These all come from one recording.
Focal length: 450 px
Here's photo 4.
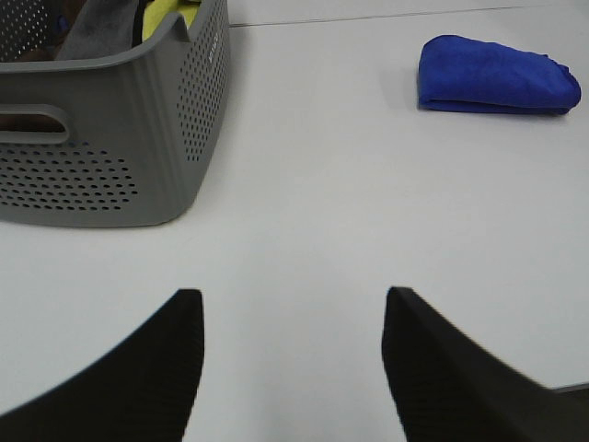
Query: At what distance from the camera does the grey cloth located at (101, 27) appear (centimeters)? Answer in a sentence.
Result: In camera coordinates, the grey cloth located at (101, 27) has a depth of 44.8cm.
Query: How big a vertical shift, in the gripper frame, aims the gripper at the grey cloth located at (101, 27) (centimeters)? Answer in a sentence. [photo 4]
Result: Relative to where the jaws point in the wrist view, the grey cloth located at (101, 27) is 7.1cm up.
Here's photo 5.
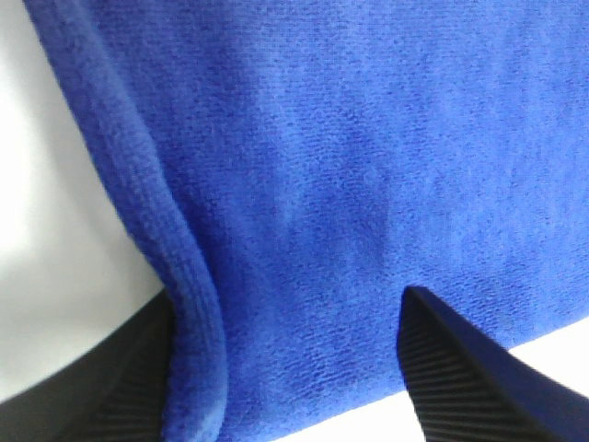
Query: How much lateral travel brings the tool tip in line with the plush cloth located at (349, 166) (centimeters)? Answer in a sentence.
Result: The left/right displacement of the plush cloth located at (349, 166) relative to the tool tip is 1.8cm to the right.
